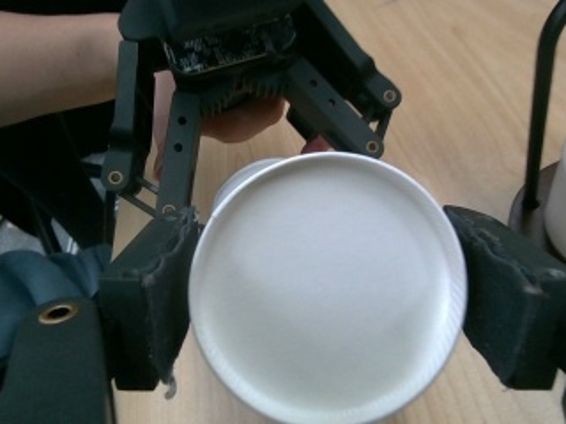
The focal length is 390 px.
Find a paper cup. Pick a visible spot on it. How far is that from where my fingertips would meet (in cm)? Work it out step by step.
Where the fingertips would meet: at (317, 234), depth: about 11.2 cm
Paper cup: at (328, 276), depth: about 7.8 cm
Ahead = object depth - fingertip depth = 7.8 - 11.2 = -3.4 cm
Right of the fingertips: about -0.1 cm
Down from the fingertips: about 0.7 cm
Distance = sqrt(ahead^2 + right^2 + down^2) = sqrt((-3.4)^2 + (-0.1)^2 + 0.7^2) = 3.5 cm
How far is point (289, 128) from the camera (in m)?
0.342
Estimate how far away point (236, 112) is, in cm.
18.7
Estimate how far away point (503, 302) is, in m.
0.073
